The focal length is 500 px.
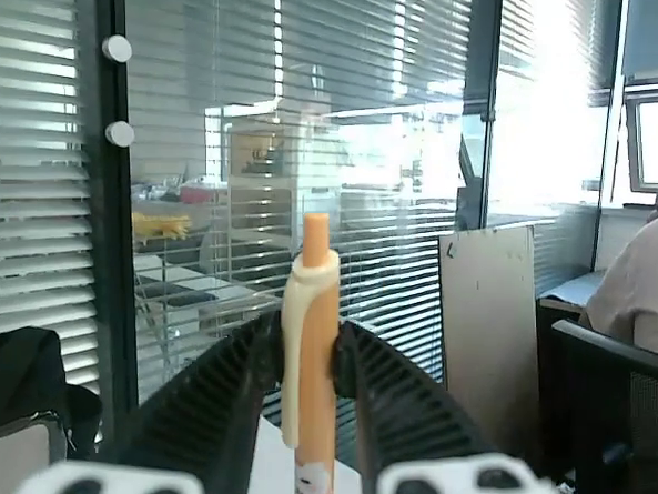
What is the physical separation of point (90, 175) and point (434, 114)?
2.449 feet

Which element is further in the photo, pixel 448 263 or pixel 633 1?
pixel 633 1

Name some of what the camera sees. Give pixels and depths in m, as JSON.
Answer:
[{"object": "pen", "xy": [312, 349], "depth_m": 0.125}]

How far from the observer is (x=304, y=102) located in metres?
0.858

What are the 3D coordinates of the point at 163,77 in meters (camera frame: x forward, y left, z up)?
(0.686, 0.225, 0.231)

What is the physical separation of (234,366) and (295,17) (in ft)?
2.733

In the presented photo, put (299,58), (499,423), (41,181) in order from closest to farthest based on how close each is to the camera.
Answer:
(41,181) < (299,58) < (499,423)

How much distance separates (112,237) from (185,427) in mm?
595

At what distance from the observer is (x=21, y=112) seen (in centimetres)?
56.7

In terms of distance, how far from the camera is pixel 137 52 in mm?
660

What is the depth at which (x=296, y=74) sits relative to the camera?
84.2cm

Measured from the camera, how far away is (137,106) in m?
0.664

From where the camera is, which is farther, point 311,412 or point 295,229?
point 295,229

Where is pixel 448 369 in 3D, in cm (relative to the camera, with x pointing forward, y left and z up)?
(109.2, -26.2, -26.7)

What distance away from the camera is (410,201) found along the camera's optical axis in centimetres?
108.5

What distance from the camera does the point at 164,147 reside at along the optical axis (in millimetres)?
695

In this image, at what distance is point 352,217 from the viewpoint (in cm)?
96.9

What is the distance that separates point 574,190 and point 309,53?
117.0cm
